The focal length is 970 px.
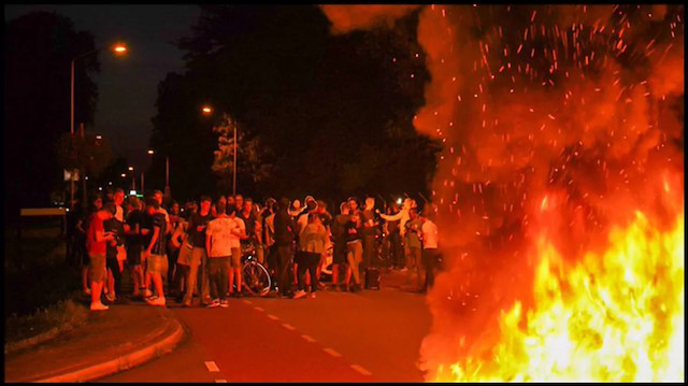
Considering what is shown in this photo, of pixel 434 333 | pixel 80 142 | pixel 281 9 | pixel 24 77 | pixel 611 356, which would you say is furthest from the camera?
pixel 24 77

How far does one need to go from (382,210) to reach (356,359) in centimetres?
2603

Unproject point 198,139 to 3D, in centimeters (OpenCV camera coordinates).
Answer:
(-980, -362, 6506)

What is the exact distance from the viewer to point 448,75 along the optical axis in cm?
1121

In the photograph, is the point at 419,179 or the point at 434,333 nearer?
the point at 434,333

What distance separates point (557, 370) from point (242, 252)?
37.8ft

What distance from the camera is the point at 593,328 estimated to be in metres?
8.41

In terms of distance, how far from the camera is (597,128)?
32.3 ft

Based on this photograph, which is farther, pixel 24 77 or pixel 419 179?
pixel 24 77

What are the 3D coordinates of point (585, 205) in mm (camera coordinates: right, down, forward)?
(2467, 132, 9883)

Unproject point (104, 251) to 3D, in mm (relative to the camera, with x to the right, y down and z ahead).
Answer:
(-3922, 952, 15852)

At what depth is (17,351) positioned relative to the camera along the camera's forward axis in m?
11.3

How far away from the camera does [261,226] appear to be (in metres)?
20.3

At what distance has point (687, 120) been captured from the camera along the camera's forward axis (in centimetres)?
958

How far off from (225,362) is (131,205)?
820 cm

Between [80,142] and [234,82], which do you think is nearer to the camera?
[80,142]

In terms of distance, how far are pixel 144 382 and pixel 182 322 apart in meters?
4.98

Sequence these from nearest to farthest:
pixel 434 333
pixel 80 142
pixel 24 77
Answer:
pixel 434 333 → pixel 80 142 → pixel 24 77

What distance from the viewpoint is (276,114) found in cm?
4084

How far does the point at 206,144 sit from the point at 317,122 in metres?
25.3

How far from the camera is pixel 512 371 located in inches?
329

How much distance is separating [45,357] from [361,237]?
32.2 feet

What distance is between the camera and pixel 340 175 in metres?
36.8
